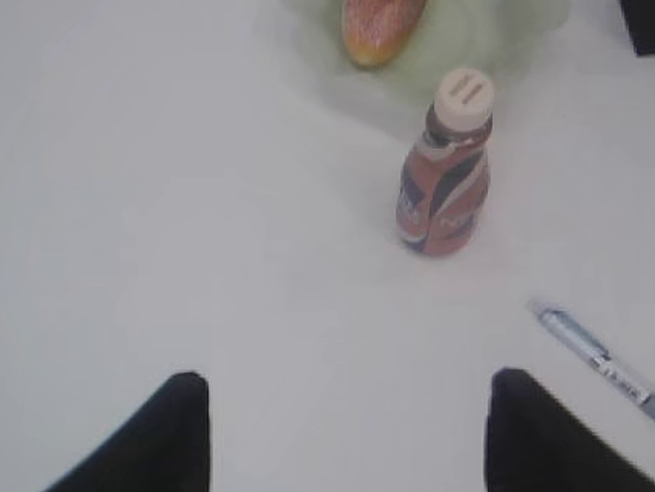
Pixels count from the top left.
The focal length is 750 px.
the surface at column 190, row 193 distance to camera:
22.3 in
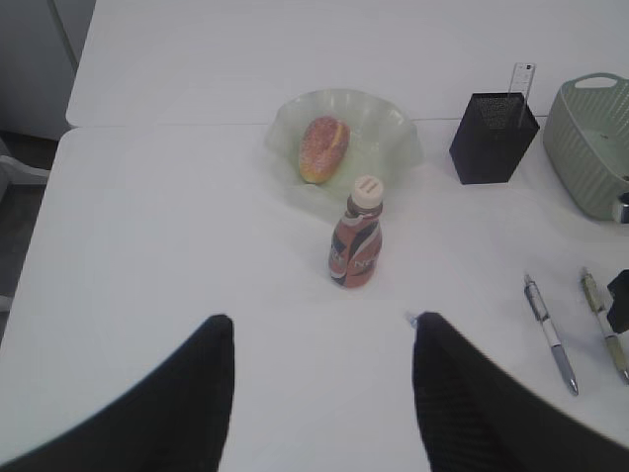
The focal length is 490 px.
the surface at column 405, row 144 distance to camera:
27.3 in
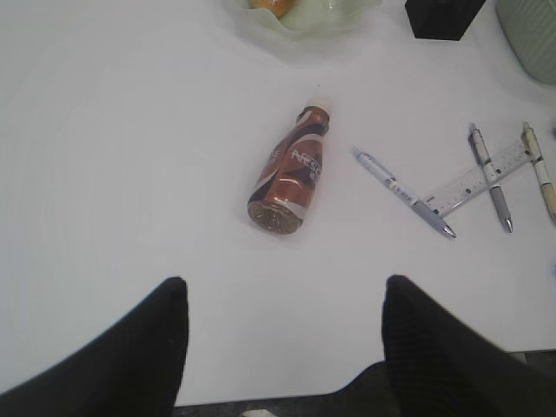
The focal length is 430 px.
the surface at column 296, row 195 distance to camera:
16.1 in
